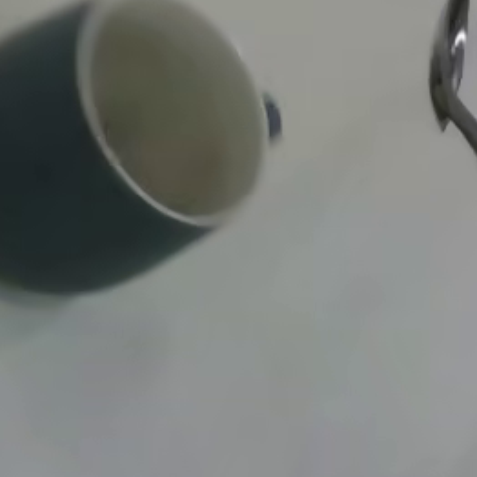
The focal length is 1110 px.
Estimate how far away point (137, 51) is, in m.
0.384
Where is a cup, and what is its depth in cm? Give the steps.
Location: (117, 190)
Endpoints: (26, 28), (166, 258)
Size in the image = sqrt((166 - 26)^2 + (258 - 28)^2) = 269 px
Physical size ≈ 9.0 cm
Depth = focal length * physical size / size in the image = 1110 * 9.0 / 269 = 37.1 cm
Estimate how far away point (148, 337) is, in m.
0.445
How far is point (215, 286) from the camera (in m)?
0.479
